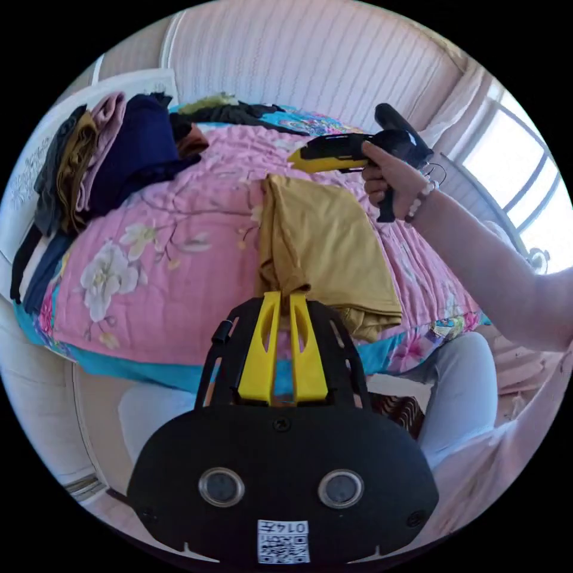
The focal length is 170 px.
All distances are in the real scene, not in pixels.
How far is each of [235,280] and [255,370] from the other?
184 millimetres

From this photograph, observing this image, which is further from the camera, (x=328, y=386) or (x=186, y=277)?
(x=186, y=277)

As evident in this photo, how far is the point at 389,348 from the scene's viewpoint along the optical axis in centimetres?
30.0

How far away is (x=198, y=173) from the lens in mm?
324

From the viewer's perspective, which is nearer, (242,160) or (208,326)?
(208,326)

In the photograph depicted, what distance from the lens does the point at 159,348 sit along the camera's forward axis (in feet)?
0.61

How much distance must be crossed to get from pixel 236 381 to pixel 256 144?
2.157 ft

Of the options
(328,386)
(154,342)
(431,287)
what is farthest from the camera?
(431,287)

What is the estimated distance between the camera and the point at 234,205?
0.938ft

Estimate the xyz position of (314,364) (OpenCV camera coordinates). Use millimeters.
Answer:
(12, 33, 72)

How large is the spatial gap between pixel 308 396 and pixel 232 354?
40 millimetres

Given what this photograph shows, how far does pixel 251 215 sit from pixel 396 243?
35.4cm

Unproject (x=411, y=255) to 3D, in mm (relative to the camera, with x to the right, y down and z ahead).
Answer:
(325, -98, 365)

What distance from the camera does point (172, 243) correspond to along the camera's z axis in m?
0.23

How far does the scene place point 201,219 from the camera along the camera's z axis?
256 millimetres

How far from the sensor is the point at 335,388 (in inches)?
2.44

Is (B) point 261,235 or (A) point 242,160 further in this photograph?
(A) point 242,160

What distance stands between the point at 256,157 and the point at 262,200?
0.23m

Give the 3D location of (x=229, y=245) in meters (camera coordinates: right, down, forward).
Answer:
(-0.094, -0.076, 0.254)

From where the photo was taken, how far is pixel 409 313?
11.73 inches

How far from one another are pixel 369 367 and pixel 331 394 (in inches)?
12.03

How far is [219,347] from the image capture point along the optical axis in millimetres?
78

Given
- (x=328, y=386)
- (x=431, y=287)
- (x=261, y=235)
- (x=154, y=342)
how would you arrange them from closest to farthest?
(x=328, y=386), (x=154, y=342), (x=261, y=235), (x=431, y=287)
